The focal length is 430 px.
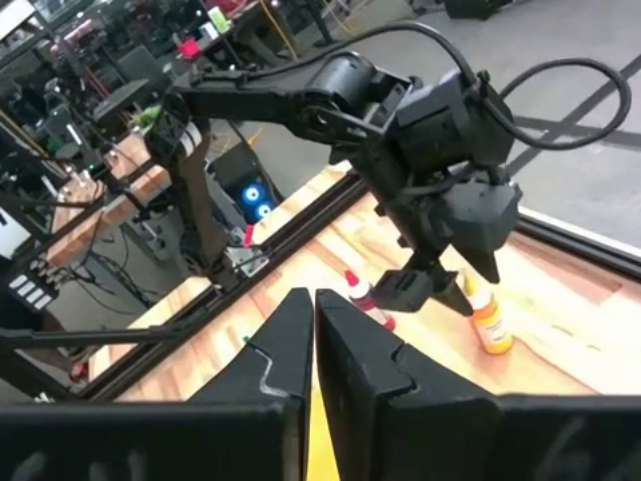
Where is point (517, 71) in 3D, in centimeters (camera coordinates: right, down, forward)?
(112.7, -97.5, 260.3)

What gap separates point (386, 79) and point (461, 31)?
348.0 cm

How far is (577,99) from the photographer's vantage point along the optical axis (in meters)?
2.168

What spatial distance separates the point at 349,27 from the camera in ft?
15.698

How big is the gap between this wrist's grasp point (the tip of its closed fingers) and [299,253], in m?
0.719

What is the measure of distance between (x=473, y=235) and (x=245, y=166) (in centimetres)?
194.4

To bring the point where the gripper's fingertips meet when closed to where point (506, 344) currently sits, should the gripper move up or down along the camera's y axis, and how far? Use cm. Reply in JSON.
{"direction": "down", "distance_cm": 9.7}

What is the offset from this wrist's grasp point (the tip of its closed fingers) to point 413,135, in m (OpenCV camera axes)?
(0.074, -0.102, 0.246)

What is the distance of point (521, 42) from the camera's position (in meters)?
2.833

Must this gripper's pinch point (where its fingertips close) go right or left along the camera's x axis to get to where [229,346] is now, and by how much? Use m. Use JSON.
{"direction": "left", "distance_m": 0.157}

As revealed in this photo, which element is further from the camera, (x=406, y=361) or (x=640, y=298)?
(x=640, y=298)

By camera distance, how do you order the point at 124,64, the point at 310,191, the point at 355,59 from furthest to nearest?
the point at 124,64 > the point at 310,191 > the point at 355,59

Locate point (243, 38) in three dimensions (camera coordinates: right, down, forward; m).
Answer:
(-0.813, -2.132, 4.488)

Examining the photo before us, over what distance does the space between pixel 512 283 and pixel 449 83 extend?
33.0 cm

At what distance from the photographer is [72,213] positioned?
1778mm

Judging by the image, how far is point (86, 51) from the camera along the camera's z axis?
3.979 m

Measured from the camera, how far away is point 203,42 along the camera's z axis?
3940mm

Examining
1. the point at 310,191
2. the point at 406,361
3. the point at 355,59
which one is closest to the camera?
the point at 406,361

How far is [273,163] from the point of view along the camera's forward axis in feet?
10.928

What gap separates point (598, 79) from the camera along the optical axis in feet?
7.217

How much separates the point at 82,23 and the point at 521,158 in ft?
13.471

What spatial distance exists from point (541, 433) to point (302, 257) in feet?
2.560

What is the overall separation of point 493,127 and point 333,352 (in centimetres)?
30.2

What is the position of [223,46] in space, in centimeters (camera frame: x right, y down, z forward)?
(-96.3, -192.8, 420.6)

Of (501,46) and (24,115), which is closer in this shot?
(501,46)

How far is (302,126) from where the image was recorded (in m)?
0.389

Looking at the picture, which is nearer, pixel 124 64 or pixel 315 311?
pixel 315 311
